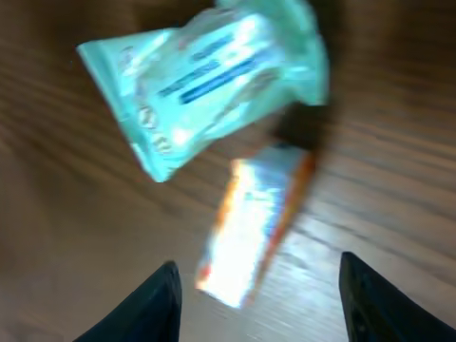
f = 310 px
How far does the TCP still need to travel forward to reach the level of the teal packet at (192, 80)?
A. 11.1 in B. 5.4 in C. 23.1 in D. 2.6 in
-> D. 2.6 in
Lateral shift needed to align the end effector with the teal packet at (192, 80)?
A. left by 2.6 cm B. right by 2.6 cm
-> A. left by 2.6 cm
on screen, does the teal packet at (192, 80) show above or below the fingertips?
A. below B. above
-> B. above
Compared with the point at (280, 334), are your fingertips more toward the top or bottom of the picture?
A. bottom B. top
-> B. top
